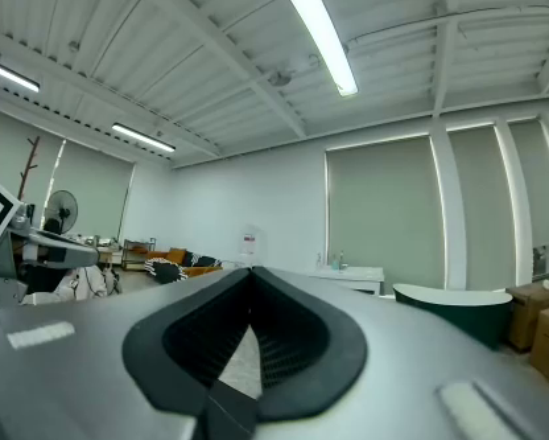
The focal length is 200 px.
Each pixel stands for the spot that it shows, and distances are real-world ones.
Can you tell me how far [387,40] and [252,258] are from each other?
317.7 centimetres

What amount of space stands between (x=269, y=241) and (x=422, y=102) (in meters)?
2.895

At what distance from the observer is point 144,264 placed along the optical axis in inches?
151.96

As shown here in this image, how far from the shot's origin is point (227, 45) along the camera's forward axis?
1277 mm

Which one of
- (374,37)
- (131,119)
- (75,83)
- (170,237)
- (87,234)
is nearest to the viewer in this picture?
(374,37)

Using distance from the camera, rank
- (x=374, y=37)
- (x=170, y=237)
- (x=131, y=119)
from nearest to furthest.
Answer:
(x=374, y=37) → (x=131, y=119) → (x=170, y=237)

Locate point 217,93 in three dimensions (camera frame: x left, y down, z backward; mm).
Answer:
(694, -1537, -2044)

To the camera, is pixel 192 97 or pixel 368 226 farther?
pixel 368 226

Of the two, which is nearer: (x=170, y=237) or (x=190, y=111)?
(x=190, y=111)

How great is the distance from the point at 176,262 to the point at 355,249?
326.5 cm

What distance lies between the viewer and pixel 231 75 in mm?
1760

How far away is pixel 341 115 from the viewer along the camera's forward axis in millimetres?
2517

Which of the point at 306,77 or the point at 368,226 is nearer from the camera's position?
the point at 306,77

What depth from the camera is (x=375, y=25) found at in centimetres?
110.2

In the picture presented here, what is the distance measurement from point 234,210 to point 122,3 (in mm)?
3265

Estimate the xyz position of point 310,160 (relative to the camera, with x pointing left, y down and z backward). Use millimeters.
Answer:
(-579, -905, -2998)

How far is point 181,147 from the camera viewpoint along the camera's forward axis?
12.235 ft

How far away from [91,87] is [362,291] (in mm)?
4029

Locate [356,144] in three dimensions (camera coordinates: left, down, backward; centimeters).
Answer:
(-123.1, -104.5, -268.8)

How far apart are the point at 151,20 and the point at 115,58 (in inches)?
29.51

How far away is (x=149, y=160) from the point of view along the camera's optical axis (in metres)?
4.052

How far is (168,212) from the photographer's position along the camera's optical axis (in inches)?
176.07

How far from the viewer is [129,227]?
383.2cm
